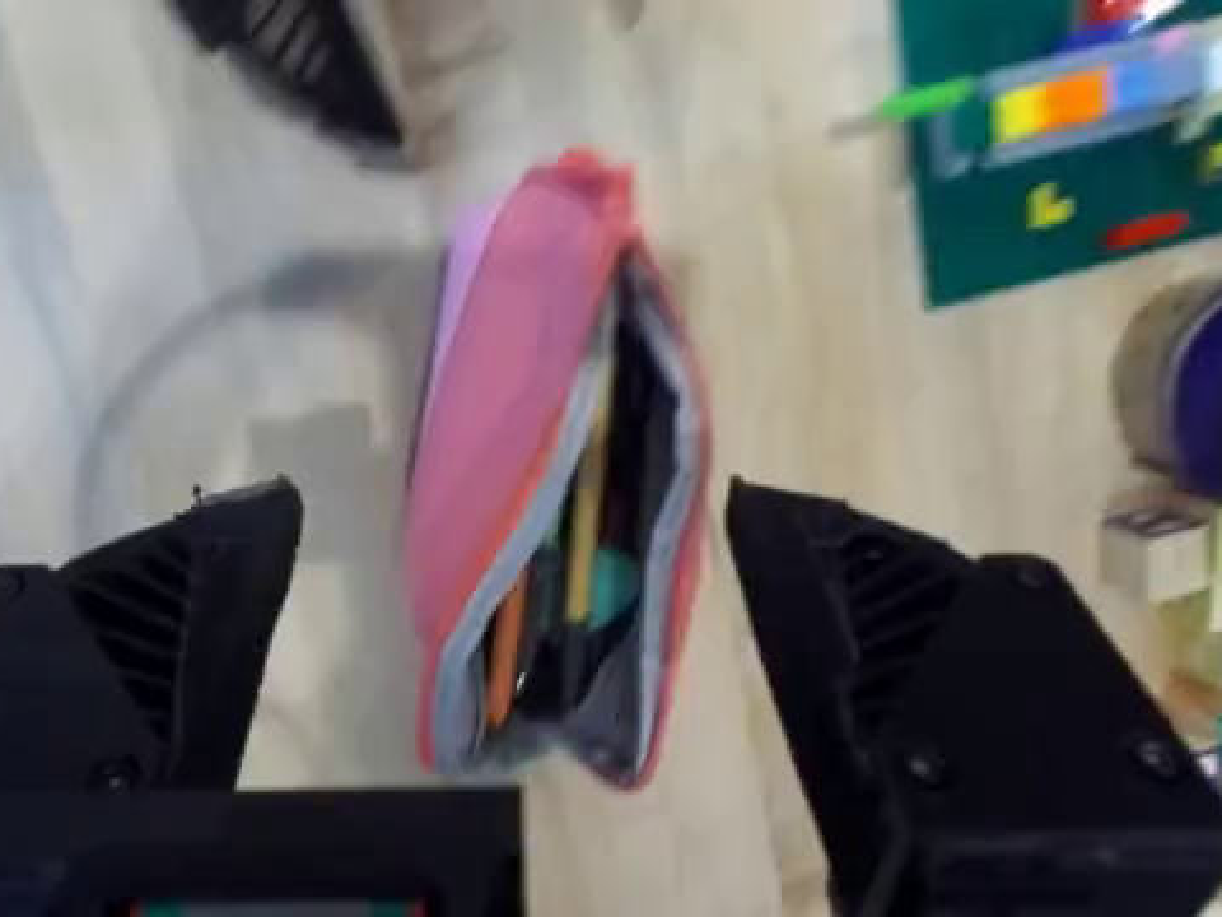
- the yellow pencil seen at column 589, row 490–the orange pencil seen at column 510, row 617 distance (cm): 5.9
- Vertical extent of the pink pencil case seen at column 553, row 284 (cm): 10.0
